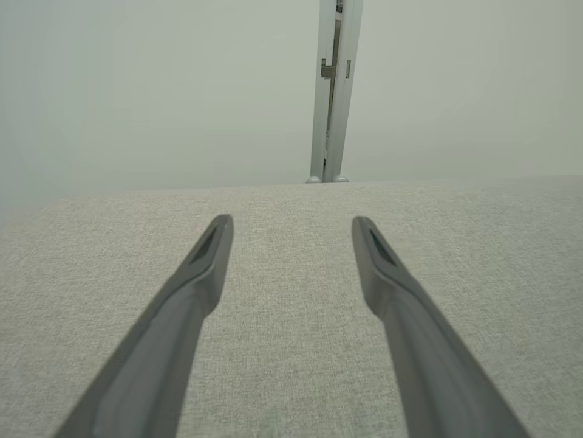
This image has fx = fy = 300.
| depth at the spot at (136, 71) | 55.8 centimeters |
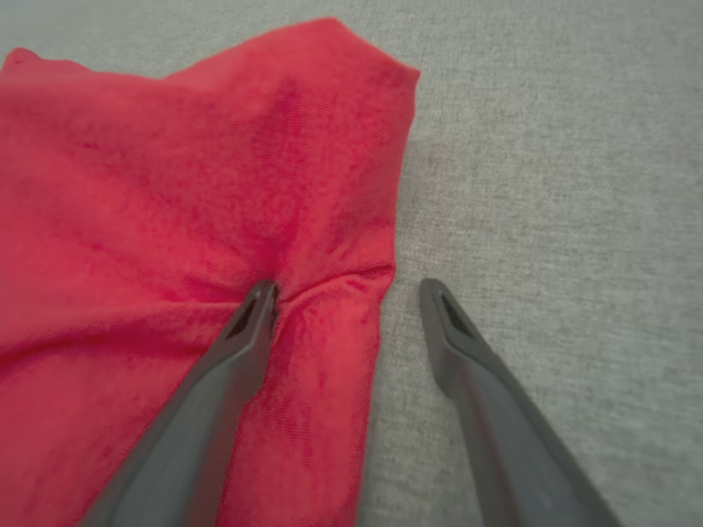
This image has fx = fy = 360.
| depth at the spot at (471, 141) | 12.6 centimeters |
